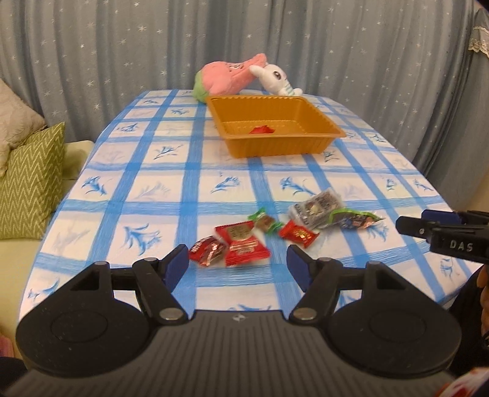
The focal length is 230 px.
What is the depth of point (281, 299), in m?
0.231
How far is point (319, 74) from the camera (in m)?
0.879
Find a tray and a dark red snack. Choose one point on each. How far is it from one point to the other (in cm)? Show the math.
Tray: pixel (291, 111), depth ≈ 57.9 cm
Dark red snack: pixel (292, 232), depth ≈ 28.9 cm
Difference across the image ≈ 28.3 cm
Depth difference = 57.9 - 28.9 = 29.0 cm
Total distance = sqrt(difference across the image^2 + depth difference^2) = sqrt(28.3^2 + 29.0^2) = 40.5 cm
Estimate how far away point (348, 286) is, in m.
0.082
